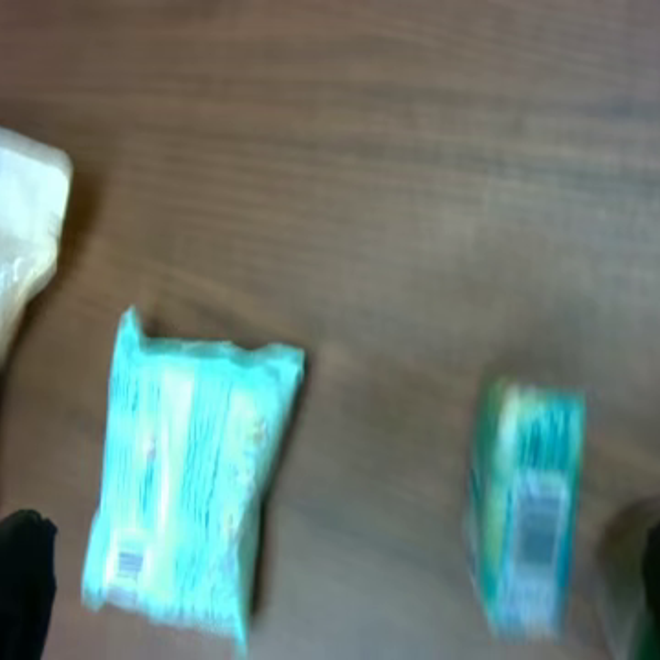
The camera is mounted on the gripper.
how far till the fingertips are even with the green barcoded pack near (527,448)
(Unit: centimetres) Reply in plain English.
Close to 8.0 cm.
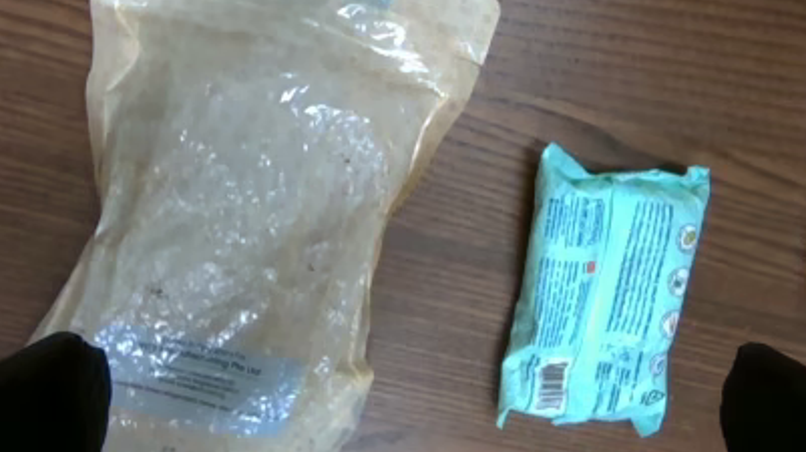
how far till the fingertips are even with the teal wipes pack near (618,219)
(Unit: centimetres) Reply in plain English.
Close to 16.2 cm.
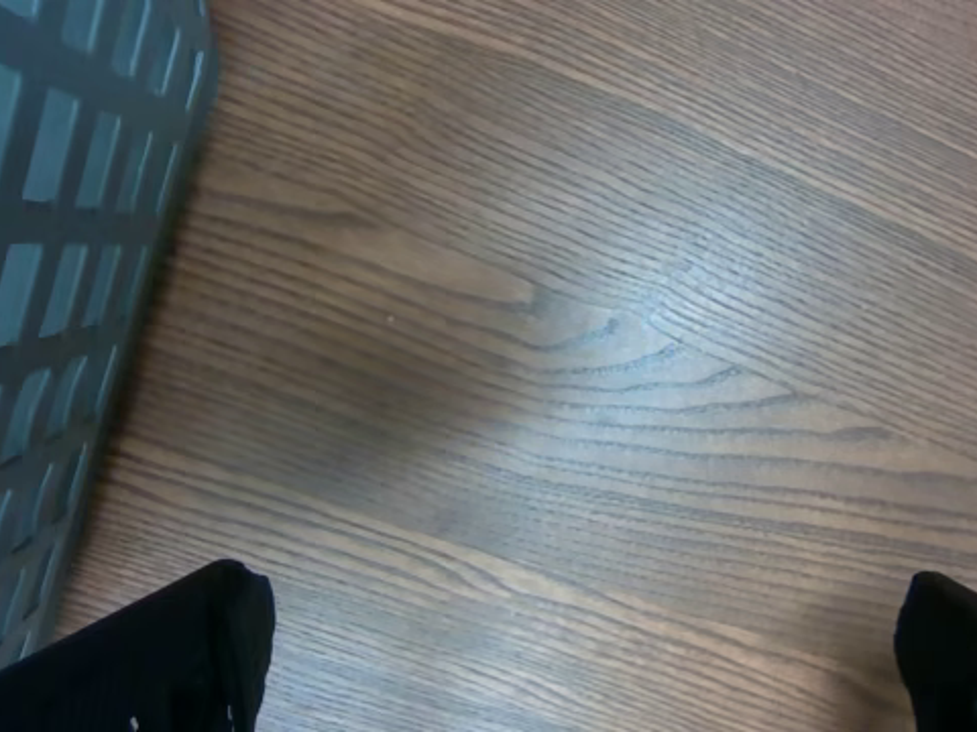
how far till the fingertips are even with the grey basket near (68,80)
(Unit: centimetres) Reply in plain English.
Close to 9.1 cm.
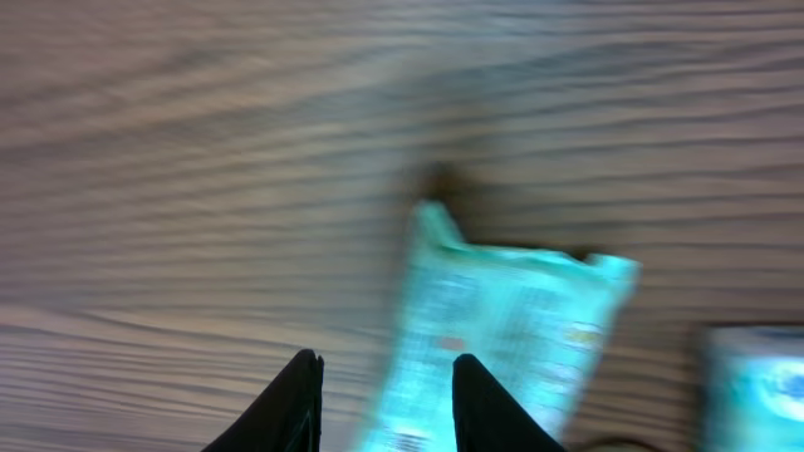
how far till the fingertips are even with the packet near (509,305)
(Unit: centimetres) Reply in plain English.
Close to 4.9 cm.
